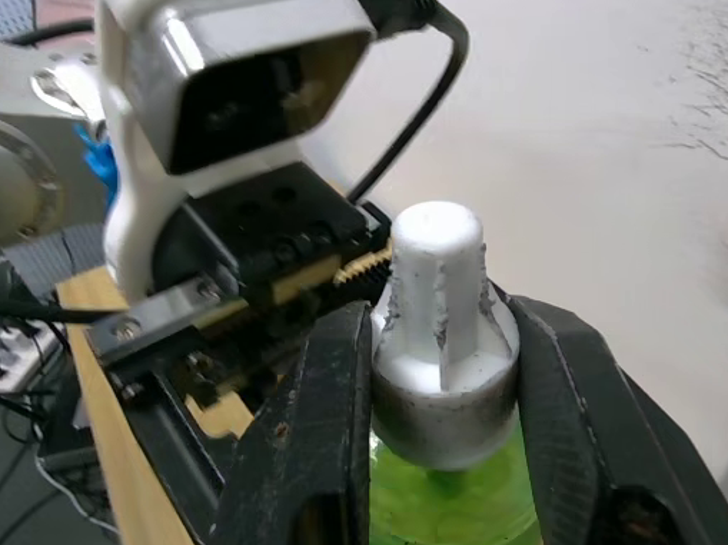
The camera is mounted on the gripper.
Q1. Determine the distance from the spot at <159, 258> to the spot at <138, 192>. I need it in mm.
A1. 20 mm

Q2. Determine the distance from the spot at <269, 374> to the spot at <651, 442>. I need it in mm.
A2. 101 mm

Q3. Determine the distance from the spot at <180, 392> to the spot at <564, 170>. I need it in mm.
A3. 270 mm

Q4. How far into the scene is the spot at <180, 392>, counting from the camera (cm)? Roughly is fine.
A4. 13 cm

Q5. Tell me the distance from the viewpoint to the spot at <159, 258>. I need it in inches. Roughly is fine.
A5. 6 in

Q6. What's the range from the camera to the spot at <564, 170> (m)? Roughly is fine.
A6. 0.33 m

